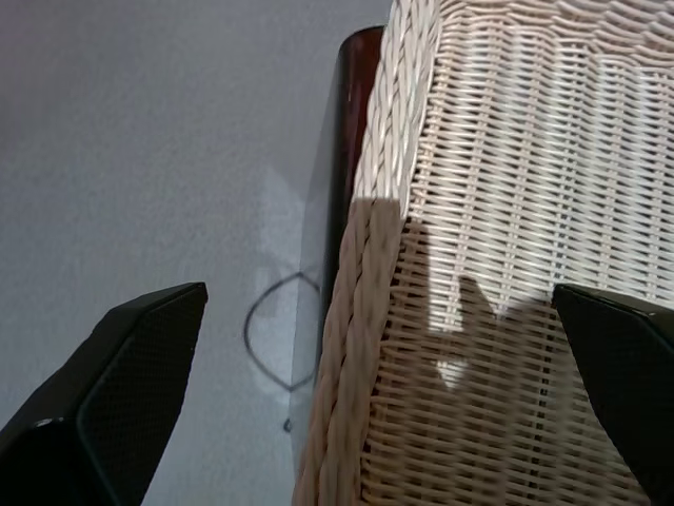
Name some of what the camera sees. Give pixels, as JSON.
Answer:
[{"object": "dark brown support", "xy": [342, 158]}]

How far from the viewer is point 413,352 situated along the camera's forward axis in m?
0.189

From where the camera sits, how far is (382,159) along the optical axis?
0.494ft

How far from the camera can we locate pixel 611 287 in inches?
8.13

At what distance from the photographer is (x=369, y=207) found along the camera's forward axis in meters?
0.150

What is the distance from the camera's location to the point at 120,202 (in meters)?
0.599

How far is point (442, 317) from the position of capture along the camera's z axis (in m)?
0.194

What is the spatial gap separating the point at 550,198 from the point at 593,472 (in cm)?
13.1

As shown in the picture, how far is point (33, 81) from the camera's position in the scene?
0.635 meters

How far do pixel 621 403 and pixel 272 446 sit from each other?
549 millimetres

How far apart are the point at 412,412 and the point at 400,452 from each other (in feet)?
0.058

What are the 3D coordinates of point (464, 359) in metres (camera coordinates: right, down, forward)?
(0.061, 0.048, 0.192)

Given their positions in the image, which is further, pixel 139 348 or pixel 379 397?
pixel 379 397

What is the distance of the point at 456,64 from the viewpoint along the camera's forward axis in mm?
206

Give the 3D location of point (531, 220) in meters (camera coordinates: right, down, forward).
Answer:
(0.100, -0.018, 0.207)

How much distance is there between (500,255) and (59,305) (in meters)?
0.609

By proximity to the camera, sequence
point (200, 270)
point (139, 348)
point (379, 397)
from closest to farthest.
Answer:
1. point (139, 348)
2. point (379, 397)
3. point (200, 270)

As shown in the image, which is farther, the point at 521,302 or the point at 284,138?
the point at 284,138
